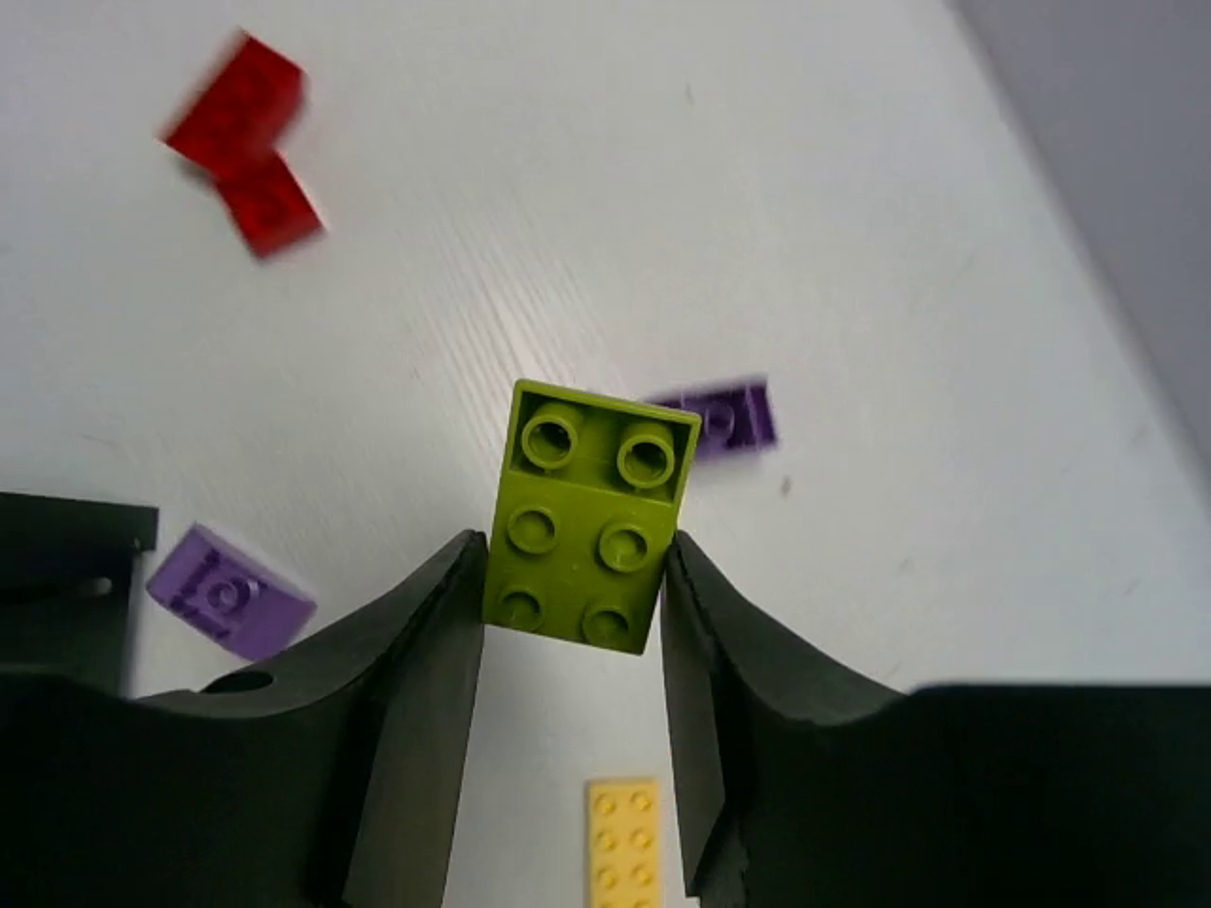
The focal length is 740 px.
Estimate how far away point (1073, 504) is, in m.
0.393
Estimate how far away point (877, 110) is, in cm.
40.0
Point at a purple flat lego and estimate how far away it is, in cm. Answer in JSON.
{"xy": [719, 417], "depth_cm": 32.7}
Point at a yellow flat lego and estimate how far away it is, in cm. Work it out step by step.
Position in the image: (629, 842)
Edge pixels: (585, 842), (659, 842)
Span in the image = 659 - 585 = 74 px
Real span: about 3.4 cm
Depth = focal length * real span / span in the image = 740 * 3.4 / 74 = 34.0 cm
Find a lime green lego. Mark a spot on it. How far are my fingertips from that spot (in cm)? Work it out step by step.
Where the fingertips would meet: pixel (574, 547), depth: about 14.9 cm
Lime green lego: pixel (596, 515), depth: about 12.6 cm
Forward = object depth - fingertip depth = 12.6 - 14.9 = -2.3 cm
Right of the fingertips: about 0.5 cm
Down from the fingertips: about -0.8 cm
Distance = sqrt(forward^2 + right^2 + down^2) = sqrt((-2.3)^2 + 0.5^2 + (-0.8)^2) = 2.5 cm
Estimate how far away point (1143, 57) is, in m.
0.337
